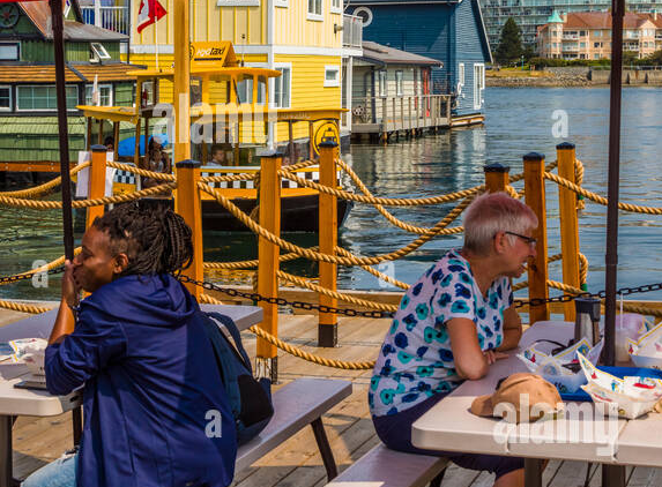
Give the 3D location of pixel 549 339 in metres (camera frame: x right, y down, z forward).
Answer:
(0.86, 0.38, 5.62)

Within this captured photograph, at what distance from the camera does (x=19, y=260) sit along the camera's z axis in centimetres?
2666

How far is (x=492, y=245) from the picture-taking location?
4.39 m

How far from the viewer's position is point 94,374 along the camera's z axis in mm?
4111

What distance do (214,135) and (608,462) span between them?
23040 mm

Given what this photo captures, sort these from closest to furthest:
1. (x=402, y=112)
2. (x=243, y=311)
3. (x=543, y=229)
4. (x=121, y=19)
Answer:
(x=243, y=311), (x=543, y=229), (x=121, y=19), (x=402, y=112)

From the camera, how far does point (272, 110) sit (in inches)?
1093

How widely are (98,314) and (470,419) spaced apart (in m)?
1.12

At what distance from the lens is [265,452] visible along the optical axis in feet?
15.2

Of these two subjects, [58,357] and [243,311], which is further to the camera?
[243,311]

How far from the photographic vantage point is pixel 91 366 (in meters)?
4.07

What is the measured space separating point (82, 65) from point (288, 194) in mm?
16511

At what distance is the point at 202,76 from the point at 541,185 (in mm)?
19044

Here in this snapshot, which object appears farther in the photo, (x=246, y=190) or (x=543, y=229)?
(x=246, y=190)

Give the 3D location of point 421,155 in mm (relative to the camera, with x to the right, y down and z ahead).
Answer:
(3497, -3462, 54445)

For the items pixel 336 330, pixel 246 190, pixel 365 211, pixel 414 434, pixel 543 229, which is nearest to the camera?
pixel 414 434

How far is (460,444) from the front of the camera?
3.85m

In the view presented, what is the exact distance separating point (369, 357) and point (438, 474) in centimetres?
418

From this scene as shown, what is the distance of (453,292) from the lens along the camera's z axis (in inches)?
173

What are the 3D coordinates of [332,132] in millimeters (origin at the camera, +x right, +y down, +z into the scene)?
(21, -2572, 31951)

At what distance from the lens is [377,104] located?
193 feet

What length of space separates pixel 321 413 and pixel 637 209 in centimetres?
376

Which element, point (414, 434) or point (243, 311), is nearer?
point (414, 434)
